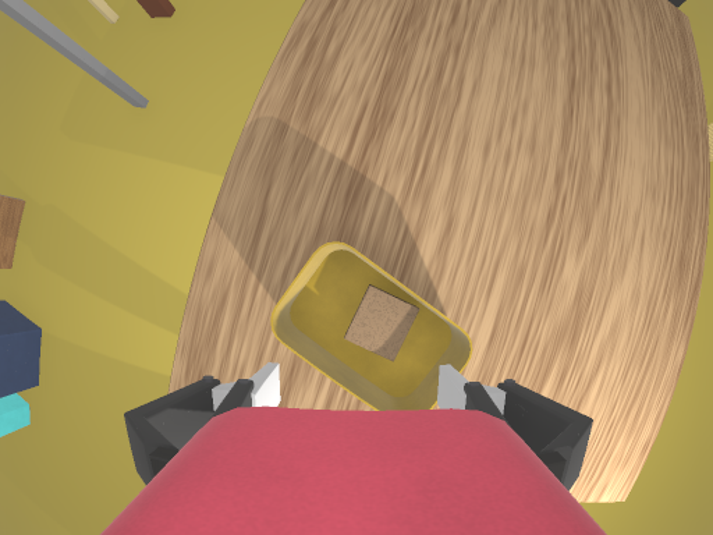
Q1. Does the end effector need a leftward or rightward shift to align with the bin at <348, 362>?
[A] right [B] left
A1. [B]

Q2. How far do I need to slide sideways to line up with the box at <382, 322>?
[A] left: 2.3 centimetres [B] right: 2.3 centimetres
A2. [B]

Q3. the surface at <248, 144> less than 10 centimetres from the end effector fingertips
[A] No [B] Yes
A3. [A]

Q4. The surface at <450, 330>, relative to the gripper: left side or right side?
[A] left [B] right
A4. [B]

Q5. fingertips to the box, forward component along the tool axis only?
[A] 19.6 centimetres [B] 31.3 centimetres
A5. [A]

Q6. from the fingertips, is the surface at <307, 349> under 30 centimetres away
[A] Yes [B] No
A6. [A]

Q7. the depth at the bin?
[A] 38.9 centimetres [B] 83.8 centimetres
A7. [A]

